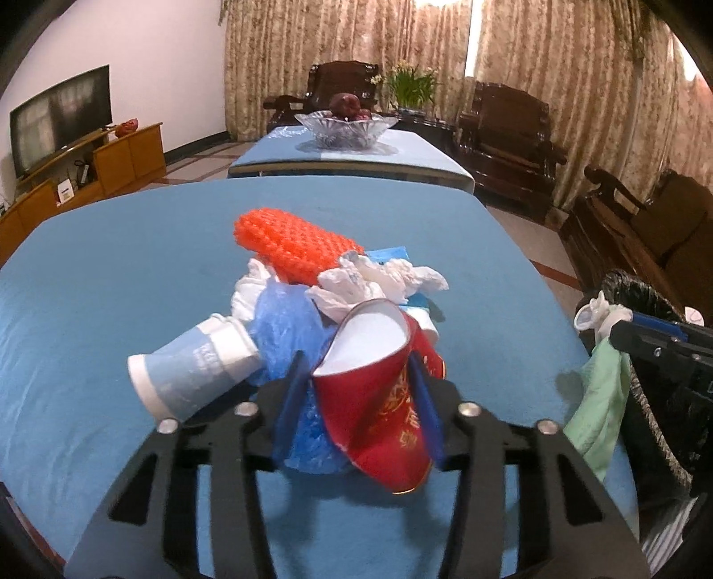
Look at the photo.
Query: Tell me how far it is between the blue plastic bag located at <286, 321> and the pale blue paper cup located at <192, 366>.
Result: 2.2 inches.
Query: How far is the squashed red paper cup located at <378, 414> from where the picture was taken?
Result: 4.2 inches.
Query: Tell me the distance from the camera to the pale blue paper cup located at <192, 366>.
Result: 4.6 inches.
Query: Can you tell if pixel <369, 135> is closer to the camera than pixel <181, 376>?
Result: No.
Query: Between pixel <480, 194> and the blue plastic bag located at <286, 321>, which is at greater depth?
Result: Pixel <480, 194>.
